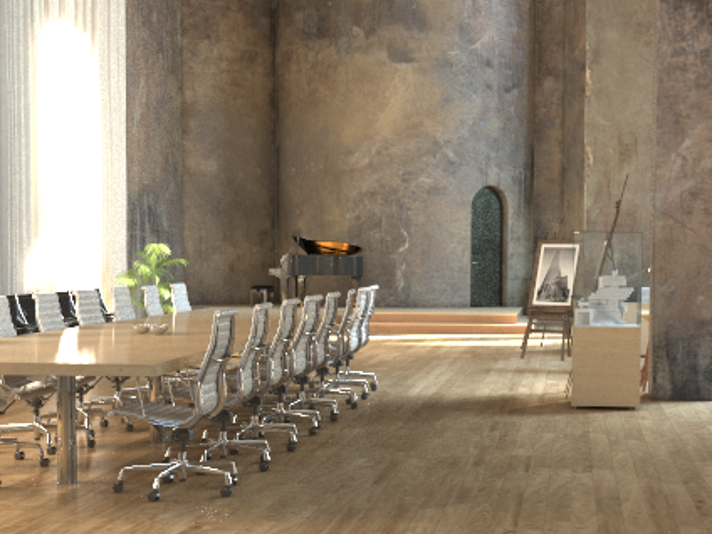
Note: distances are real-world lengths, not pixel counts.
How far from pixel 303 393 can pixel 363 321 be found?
2493mm

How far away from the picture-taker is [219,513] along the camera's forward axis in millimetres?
7650

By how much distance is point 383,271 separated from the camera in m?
27.3

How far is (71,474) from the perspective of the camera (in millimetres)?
8675

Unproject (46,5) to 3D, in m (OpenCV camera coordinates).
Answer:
(-4.07, -3.45, 20.55)

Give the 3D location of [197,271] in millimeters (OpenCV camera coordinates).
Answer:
(-2920, 101, 28161)

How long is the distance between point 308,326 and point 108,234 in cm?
1251

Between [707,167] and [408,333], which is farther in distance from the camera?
[408,333]

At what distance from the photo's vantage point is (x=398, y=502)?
7.90 meters

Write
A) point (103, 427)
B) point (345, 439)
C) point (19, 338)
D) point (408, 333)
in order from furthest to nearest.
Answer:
point (408, 333) > point (103, 427) > point (345, 439) > point (19, 338)

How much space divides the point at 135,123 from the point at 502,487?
17.7 metres

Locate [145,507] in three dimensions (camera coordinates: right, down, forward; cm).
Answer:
(-109, 126, 782)

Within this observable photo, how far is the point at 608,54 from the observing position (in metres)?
20.3

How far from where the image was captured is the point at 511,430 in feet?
36.5

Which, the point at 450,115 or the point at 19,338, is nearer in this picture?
the point at 19,338

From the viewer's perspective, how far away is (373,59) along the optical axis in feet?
89.6

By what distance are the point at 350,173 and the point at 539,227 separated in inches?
158

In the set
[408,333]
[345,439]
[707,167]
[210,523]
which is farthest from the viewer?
[408,333]

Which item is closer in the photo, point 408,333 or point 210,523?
point 210,523

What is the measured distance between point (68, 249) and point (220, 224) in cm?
735

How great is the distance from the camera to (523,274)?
28.4 m

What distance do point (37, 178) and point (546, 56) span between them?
12067mm

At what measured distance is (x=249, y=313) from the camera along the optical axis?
14.1m
